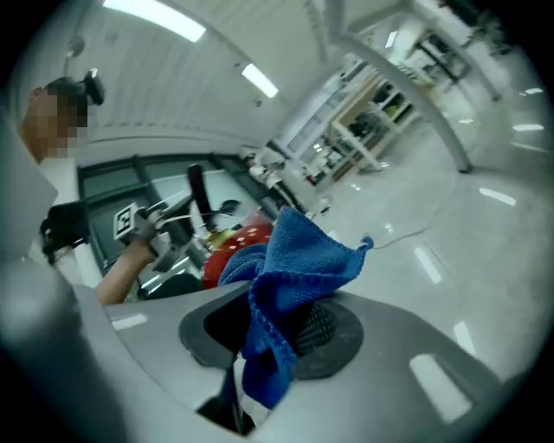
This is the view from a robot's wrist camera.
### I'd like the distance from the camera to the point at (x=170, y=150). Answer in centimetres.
Its depth is about 178.3 cm.

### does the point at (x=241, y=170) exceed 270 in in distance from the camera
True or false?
false

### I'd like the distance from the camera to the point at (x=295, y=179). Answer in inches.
Somewhere near 114.7 in.

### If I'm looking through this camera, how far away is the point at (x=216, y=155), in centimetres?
It's roughly 274.6 cm from the lens.

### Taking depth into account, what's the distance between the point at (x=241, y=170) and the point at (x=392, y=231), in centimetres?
Roughly 300.6 cm.

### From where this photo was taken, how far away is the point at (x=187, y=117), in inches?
67.1 in.

